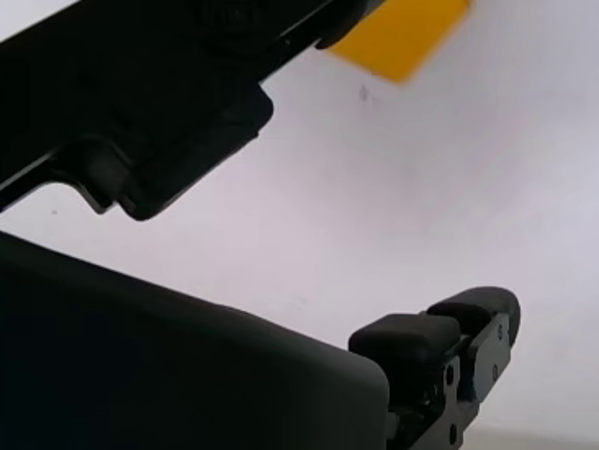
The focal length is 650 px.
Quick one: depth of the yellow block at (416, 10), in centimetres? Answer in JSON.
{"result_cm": 21.4}
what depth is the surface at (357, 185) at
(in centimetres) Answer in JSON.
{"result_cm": 37.9}
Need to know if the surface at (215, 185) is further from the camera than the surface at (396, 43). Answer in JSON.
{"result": true}
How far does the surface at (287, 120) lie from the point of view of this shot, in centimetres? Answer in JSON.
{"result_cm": 34.1}
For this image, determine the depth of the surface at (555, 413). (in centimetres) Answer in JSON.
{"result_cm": 64.3}
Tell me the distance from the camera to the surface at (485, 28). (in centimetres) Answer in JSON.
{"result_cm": 27.5}
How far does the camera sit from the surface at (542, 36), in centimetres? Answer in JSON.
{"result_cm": 27.4}
